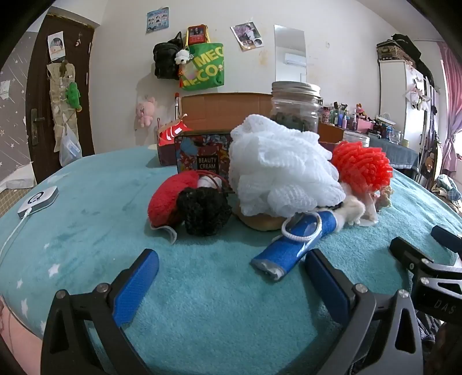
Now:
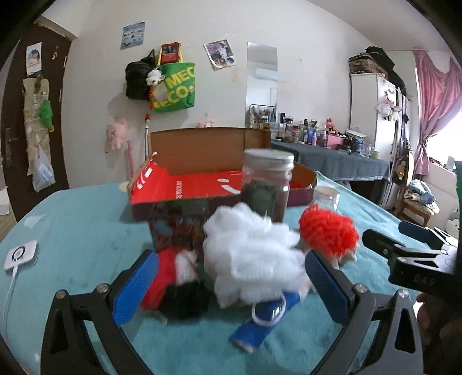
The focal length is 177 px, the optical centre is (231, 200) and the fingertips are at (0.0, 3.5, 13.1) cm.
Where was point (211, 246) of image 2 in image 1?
[237, 144]
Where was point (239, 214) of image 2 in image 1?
[266, 118]
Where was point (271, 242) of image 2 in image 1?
[301, 139]
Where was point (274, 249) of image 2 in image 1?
[304, 143]
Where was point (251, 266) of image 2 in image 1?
[281, 154]
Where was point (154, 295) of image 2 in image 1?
[166, 200]
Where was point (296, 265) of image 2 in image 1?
[330, 176]
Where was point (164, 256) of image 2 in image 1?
[186, 173]
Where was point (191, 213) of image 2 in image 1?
[218, 129]
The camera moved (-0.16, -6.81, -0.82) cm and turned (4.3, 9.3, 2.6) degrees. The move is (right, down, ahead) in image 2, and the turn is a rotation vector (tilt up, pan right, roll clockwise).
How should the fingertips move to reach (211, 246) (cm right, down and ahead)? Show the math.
Same point in image 1: (237, 144)
Lens distortion: small
Without the rotation = (237, 144) rotated by (-4.3, -9.3, -2.6) degrees = (206, 158)
Shift in y = 158 − 246 = -88 px
Pixels from centre = 158 − 200 = -42 px
Depth = (focal length × move down − pixels from centre × move ahead) / shift = (177 × (-6.81) − (-42) × (-0.82)) / (-88) = (-1205.37 − 34.44) / (-88) = -1239.81 / (-88) = 14.1 cm
Right of the camera = (x − centre x) × depth / focal length = (211 − 231) × 14.1 / 177 = -1.6 cm
Down from the camera = (y − centre y) × depth / focal length = (246 − 200) × 14.1 / 177 = 3.7 cm
Offset = (right, down, depth) − fingertips = (-1.6, 3.7, 14.1) − (0.0, 3.5, 13.1) = (-1.6, 0.2, 1.0) cm
Would the fingertips close on that exact spot? maybe
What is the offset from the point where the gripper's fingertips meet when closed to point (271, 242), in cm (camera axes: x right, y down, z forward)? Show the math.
Same point in image 1: (301, 139)
Lens distortion: too large to triangulate
Depth ≈ 13.2 cm
Right of the camera ≈ 3.1 cm
Down from the camera ≈ 3.3 cm
Offset = (right, down, depth) − fingertips = (3.1, 3.3, 13.2) − (0.0, 3.5, 13.1) = (3.1, -0.2, 0.1) cm
Would the fingertips close on that exact spot? maybe
